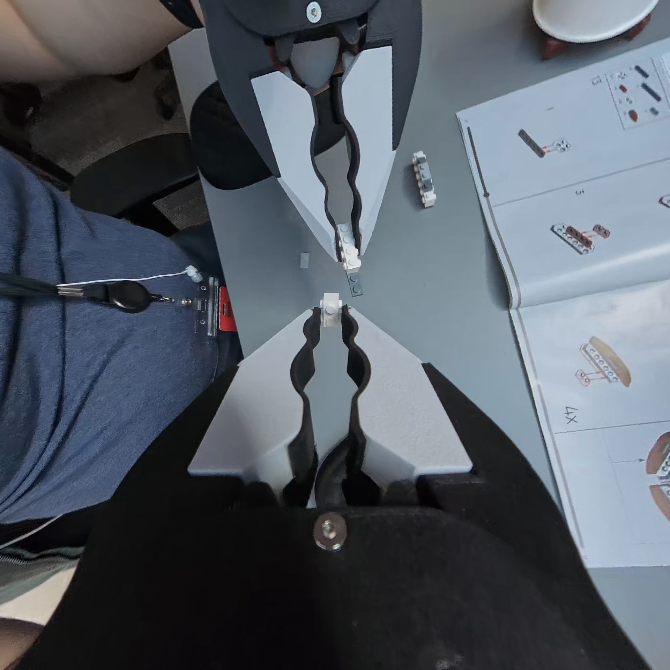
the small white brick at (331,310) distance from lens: 147 millimetres
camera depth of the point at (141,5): 199 millimetres
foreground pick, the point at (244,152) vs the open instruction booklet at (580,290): the open instruction booklet at (580,290)
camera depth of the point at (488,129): 255 millimetres
